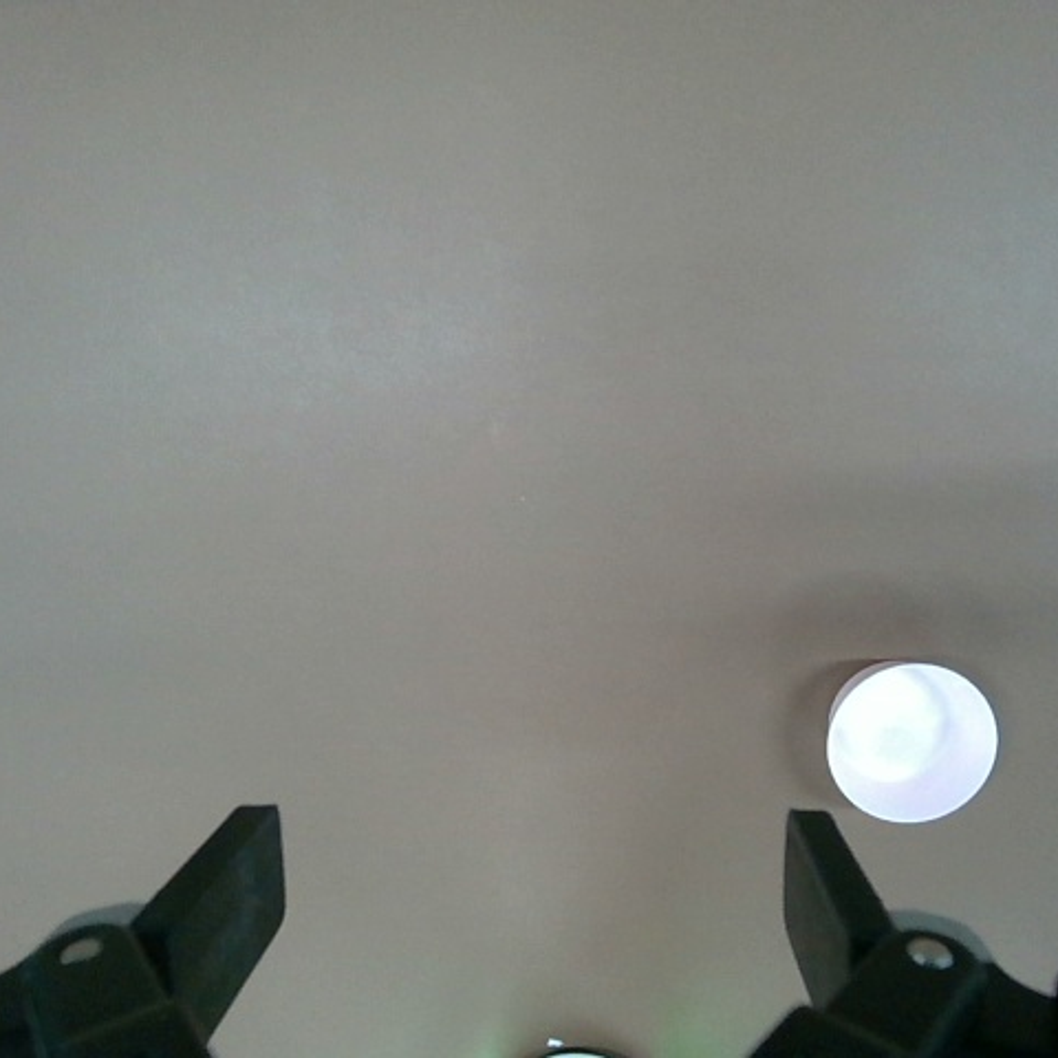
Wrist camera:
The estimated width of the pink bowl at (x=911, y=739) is 12.4 cm.
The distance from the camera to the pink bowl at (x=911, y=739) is 63.8 cm.
